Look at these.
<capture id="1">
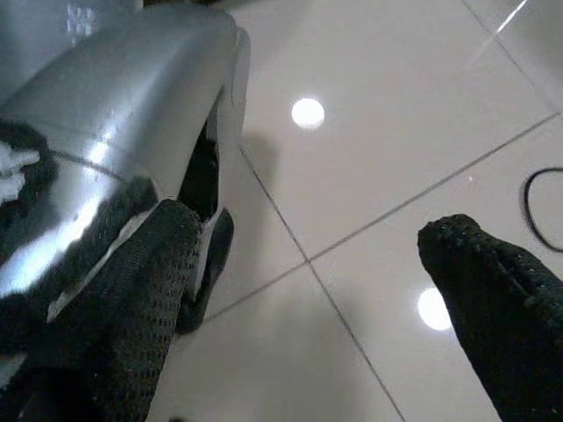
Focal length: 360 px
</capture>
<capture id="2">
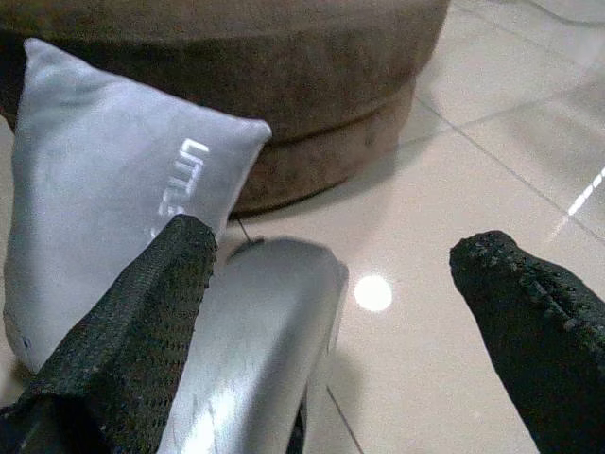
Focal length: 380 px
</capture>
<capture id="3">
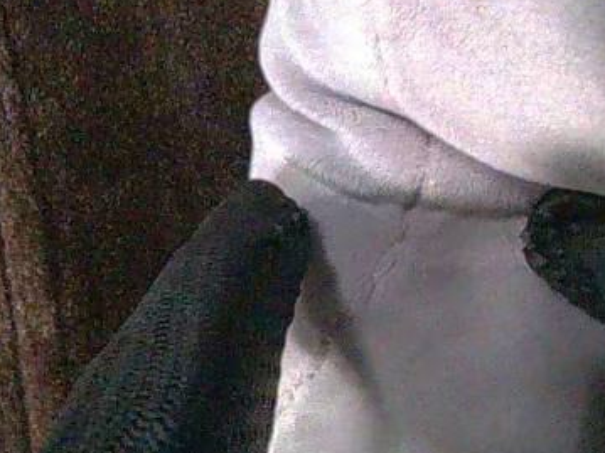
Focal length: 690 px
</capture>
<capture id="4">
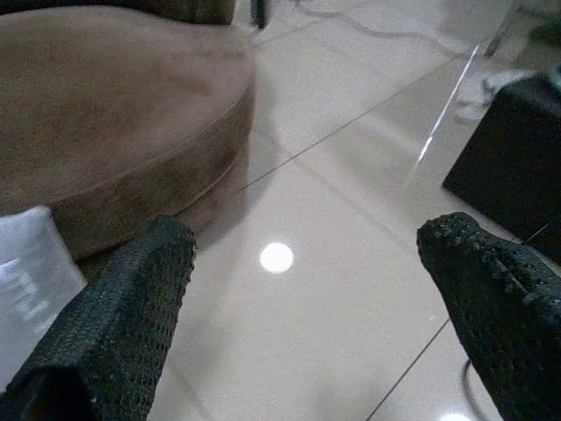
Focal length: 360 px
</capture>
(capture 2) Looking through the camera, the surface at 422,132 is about 92.1 centimeters away.
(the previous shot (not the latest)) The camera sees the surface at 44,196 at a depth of 13.6 centimeters.
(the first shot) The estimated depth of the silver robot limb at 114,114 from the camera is 15.4 centimeters.
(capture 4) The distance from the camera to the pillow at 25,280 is 42.8 centimeters.
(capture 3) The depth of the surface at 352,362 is 11.2 centimeters.
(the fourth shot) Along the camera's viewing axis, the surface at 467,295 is 8.1 centimeters out.
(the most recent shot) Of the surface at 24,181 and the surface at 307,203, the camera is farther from the surface at 307,203.
